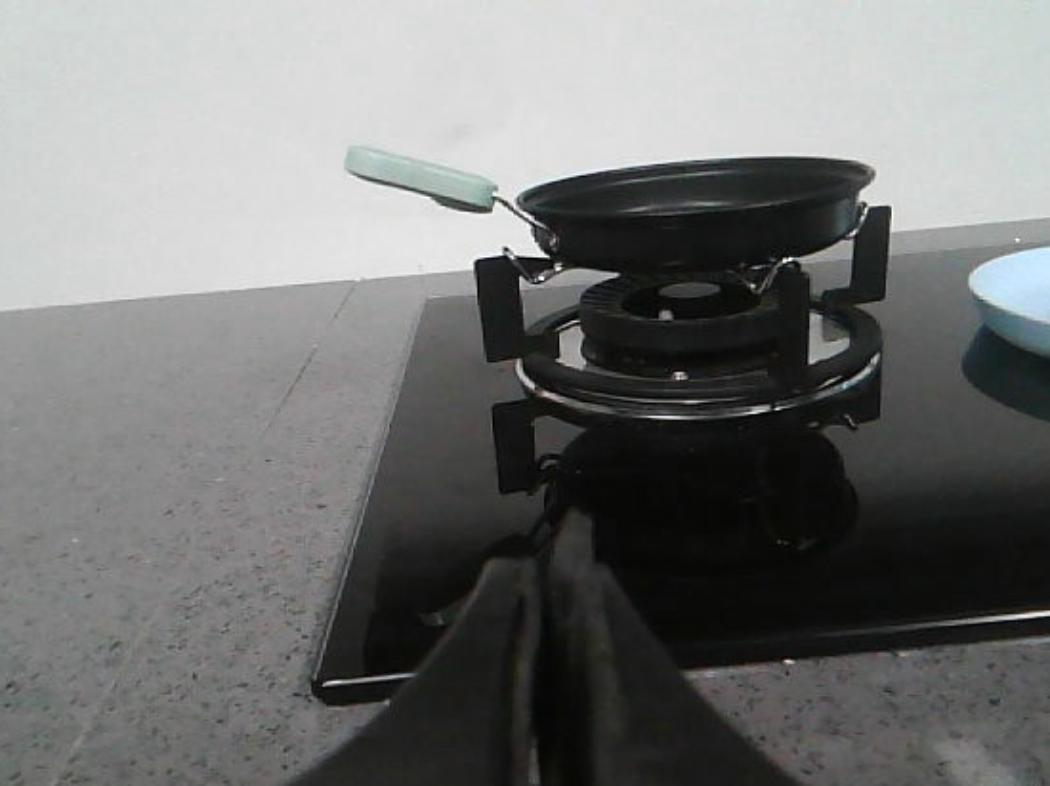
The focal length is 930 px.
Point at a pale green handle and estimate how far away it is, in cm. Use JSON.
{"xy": [455, 189], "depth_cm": 39.8}
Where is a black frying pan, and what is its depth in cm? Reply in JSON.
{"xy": [714, 214], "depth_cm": 36.6}
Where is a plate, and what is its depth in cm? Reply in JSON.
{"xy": [1024, 290], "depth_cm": 49.4}
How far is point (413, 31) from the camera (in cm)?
66.4
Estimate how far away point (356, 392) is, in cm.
48.4
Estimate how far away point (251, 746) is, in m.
0.238
